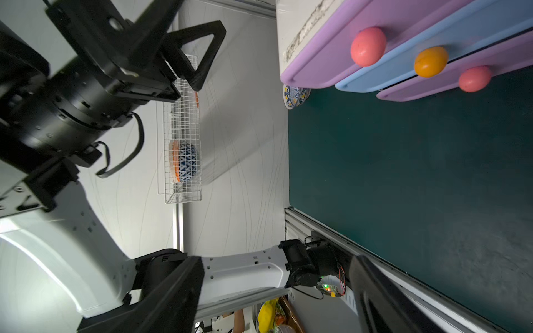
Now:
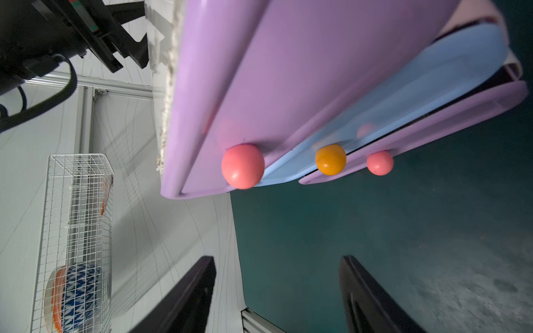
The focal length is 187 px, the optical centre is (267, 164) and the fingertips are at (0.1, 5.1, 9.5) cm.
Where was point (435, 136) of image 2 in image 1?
out of view
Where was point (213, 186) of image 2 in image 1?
[318, 79]
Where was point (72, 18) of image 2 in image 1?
out of view
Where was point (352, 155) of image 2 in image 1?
[450, 65]
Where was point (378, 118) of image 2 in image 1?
[496, 20]
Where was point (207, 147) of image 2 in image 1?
[348, 28]
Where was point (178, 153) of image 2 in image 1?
[326, 29]
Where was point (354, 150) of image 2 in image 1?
[454, 59]
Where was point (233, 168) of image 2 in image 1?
[362, 46]
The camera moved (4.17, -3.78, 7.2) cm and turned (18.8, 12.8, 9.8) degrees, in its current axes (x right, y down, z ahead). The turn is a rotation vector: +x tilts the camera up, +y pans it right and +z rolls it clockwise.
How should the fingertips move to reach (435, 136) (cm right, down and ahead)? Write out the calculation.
In image 1: out of view, so can't triangulate
Depth ≈ 17.2 cm
Right of the camera ≈ 15.5 cm
Down from the camera ≈ -2.4 cm
Offset = (right, down, depth) − fingertips = (15.5, -2.4, 17.2) − (0.1, 5.1, 9.5) = (15.4, -7.5, 7.7) cm
Is that point where the fingertips would close? no
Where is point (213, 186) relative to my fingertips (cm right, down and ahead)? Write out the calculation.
In image 1: (318, 79)
Lens distortion: small
Corrected for the turn = (318, 79) rotated by (-18.8, -12.8, -9.8) degrees = (264, 144)
Disparity in x = 264 − 213 = 51 px
Pixels from centre = 264 − 267 = -3 px
Depth = (focal length × move right − pixels from centre × move ahead) / disparity = (187 × 4.17 − (-3) × 7.2) / 51 = (779.79 − (-21.6)) / 51 = 801.39 / 51 = 15.7 cm
Right of the camera ≈ -4.5 cm
Down from the camera ≈ 1.7 cm
Offset = (right, down, depth) − fingertips = (-4.5, 1.7, 15.7) − (0.1, 5.1, 9.5) = (-4.6, -3.4, 6.2) cm
Is that point where the fingertips would close? no
